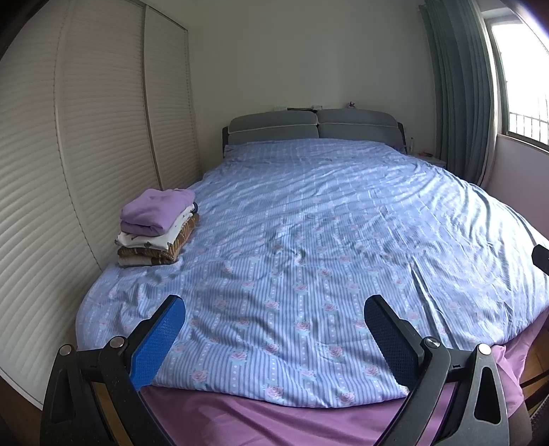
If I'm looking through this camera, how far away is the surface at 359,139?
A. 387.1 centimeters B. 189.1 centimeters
B.
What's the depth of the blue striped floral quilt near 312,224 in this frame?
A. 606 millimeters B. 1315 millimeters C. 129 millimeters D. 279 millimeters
A.
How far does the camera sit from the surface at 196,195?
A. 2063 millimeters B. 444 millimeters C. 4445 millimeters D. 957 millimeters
D.
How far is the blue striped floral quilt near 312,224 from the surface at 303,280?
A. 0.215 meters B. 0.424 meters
A.
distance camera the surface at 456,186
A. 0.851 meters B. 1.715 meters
A.
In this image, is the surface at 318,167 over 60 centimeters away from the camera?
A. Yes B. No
A.
